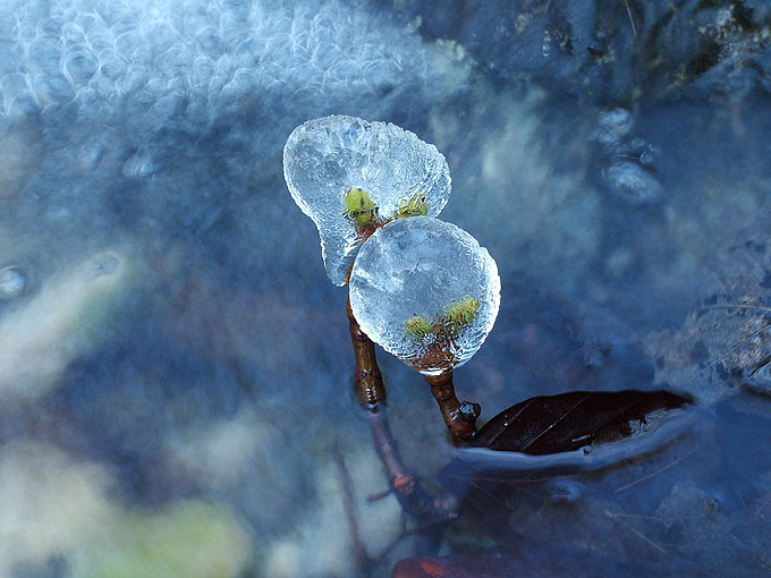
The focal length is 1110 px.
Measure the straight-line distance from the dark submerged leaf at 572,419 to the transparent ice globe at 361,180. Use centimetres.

Measured point to point, the dark submerged leaf at 572,419 and the transparent ice globe at 361,180 are 5.5 centimetres apart.

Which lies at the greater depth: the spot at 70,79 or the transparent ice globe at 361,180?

Given the spot at 70,79 and the transparent ice globe at 361,180, the farther one from the lens is the spot at 70,79.

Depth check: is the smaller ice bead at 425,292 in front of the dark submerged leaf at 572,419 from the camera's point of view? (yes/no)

Yes

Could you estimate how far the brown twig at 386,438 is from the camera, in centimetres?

Along the camera's viewing axis, the brown twig at 386,438 is 18.6 centimetres out.

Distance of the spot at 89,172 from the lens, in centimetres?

Along the camera's viewing axis, the spot at 89,172 is 20.6 centimetres out.

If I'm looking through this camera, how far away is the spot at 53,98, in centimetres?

The depth of the spot at 53,98 is 20.9 centimetres.

